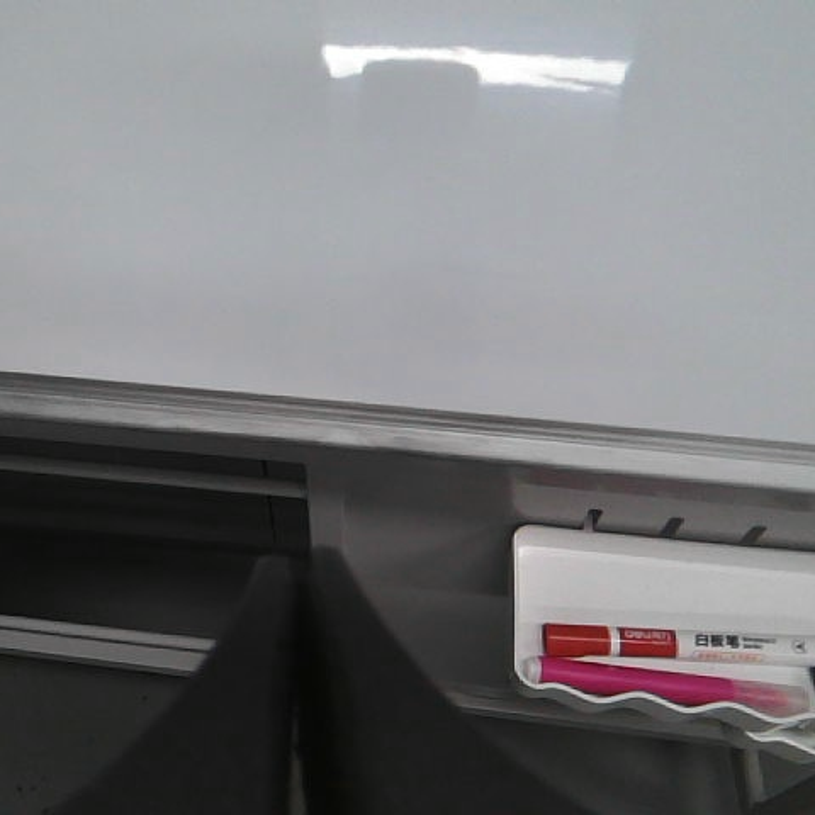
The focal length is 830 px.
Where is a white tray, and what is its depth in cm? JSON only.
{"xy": [598, 578], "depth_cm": 44.5}
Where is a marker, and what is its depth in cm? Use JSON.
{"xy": [601, 680], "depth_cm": 41.0}
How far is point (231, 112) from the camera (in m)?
0.29
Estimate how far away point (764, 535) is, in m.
0.43
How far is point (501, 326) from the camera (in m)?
0.31
